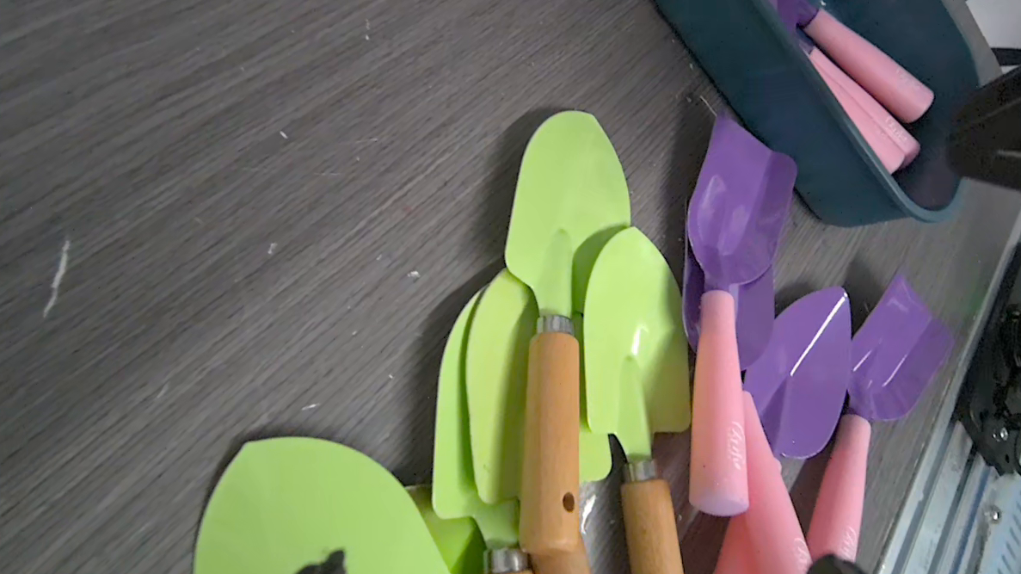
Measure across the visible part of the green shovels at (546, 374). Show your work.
Actual size ≈ 18.6 cm
Endpoints: (522, 535), (586, 113)
Size in pixels = √((586 - 522)² + (535 - 113)²) = 427 px
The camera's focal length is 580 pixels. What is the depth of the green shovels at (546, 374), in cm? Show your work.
Distance = focal length · actual size / size in pixels = 580 · 18.6 / 427 = 25.3 cm
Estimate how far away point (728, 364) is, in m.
0.273
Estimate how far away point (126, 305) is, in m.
0.187
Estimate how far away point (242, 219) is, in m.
0.209
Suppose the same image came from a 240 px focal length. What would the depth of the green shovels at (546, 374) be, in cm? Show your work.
Distance = focal length · actual size / size in pixels = 240 · 18.6 / 427 = 10.5 cm
